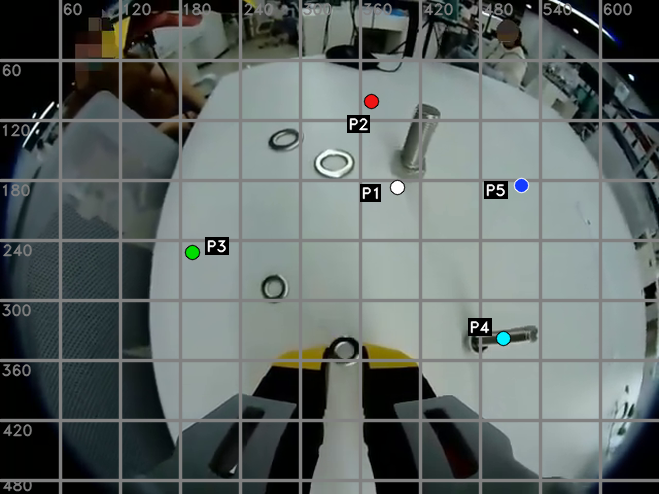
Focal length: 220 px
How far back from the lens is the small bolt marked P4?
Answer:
approximately 92 millimeters
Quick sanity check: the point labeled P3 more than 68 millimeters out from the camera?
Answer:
yes
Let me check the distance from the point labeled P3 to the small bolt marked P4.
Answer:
approximately 231 millimeters
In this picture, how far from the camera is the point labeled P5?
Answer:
approximately 186 millimeters
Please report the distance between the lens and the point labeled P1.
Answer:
approximately 176 millimeters
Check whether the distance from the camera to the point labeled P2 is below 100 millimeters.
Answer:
no
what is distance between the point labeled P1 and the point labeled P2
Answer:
approximately 153 millimeters
